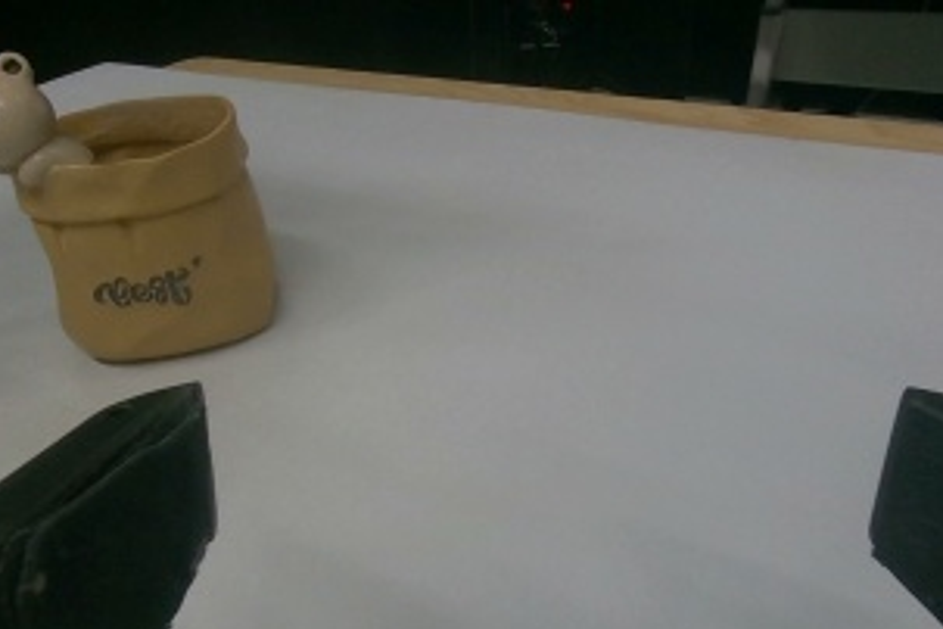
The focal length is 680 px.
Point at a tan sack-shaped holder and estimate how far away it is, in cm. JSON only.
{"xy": [144, 216], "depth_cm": 22.0}
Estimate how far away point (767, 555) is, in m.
0.172
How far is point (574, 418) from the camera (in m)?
0.216
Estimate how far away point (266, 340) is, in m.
0.262
